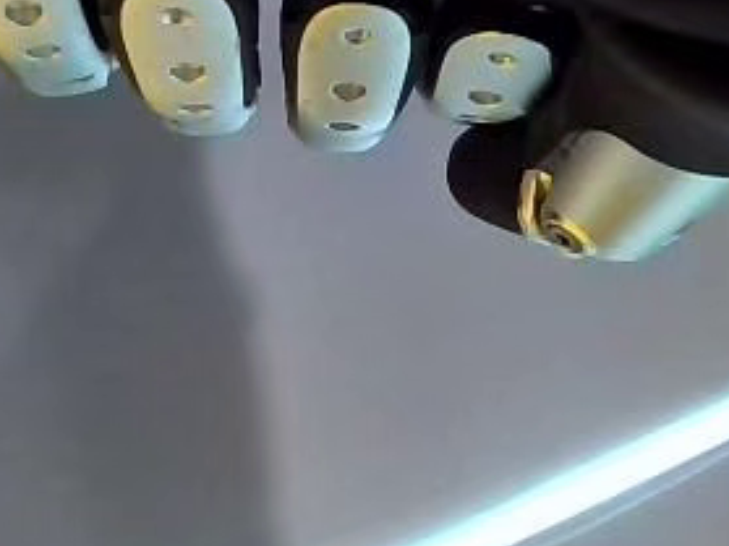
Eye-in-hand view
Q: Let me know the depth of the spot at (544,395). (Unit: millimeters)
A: That's 882 millimetres.
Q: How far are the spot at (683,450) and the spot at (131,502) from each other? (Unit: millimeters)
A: Just about 615 millimetres.
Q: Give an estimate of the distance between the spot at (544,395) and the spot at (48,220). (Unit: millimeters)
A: It comes to 539 millimetres.
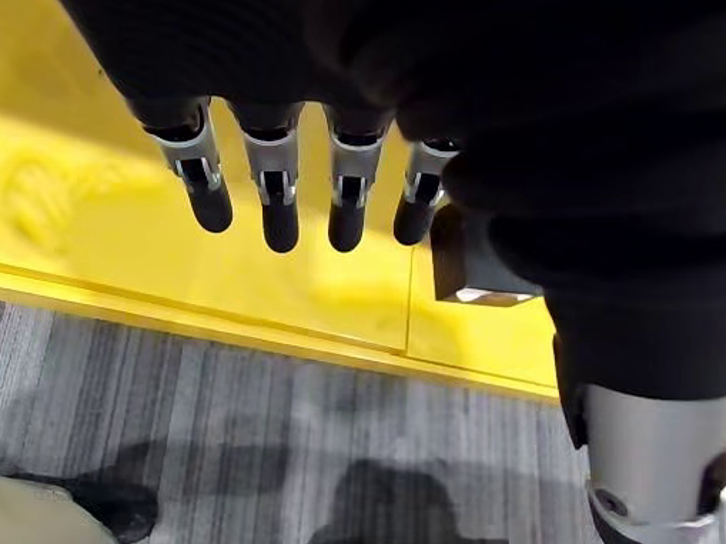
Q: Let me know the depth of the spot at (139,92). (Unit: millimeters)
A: That's 89 millimetres.
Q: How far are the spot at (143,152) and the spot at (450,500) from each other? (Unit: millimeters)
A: Just about 597 millimetres.
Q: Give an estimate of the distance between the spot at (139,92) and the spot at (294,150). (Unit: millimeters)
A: It comes to 60 millimetres.
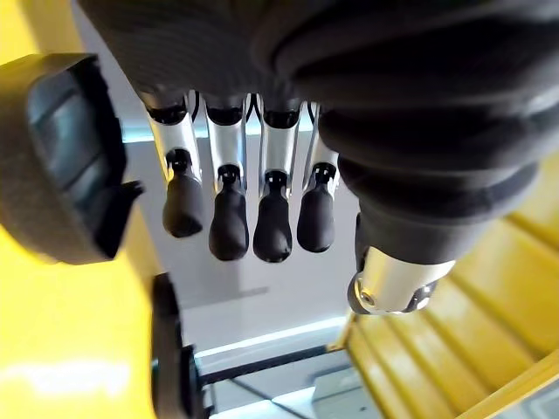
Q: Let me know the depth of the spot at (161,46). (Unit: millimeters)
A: That's 68 millimetres.
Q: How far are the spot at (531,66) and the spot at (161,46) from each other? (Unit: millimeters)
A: Just about 81 millimetres.
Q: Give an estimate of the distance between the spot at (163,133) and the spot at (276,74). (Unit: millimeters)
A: It comes to 75 millimetres.
